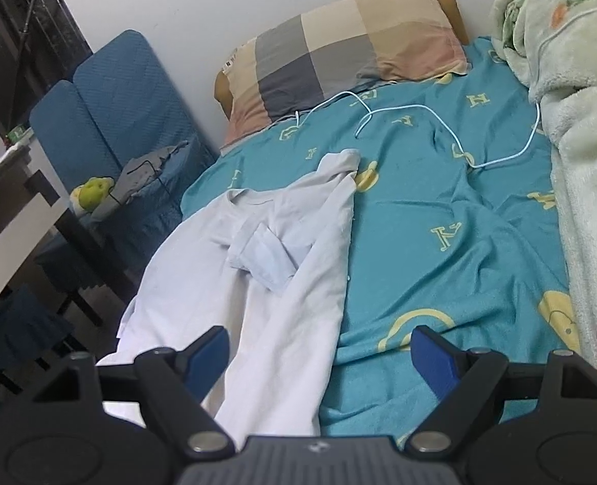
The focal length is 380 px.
Find how much deeper the checked pillow at (345,47) is than the spot at pixel (396,195) in this image. (in mm) Roughly is fine. Leave out the unit. Answer: 427
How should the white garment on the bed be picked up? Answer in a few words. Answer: Pinch the fabric and lift gently.
How much distance lies between the spot at pixel (204,58) and the teal sheet at (442,212), point to point? (in mm) Roughly is fine. Leave out the unit. Answer: 1179
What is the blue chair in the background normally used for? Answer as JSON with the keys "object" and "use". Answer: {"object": "blue chair", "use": "sitting on"}
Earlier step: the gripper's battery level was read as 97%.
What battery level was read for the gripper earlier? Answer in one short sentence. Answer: The gripper's battery level was 97%.
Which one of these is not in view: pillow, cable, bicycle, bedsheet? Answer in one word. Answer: Bicycle
Taking depth into account, what's the distance between the white garment at (272,251) and the checked pillow at (345,47)? (in mm) Roughly is fine. Leave out the unit. Answer: 737
If I'm looking through this camera, how far away is the white garment at (272,251)? (in mm) Roughly is fine. Leave out the unit. Answer: 493
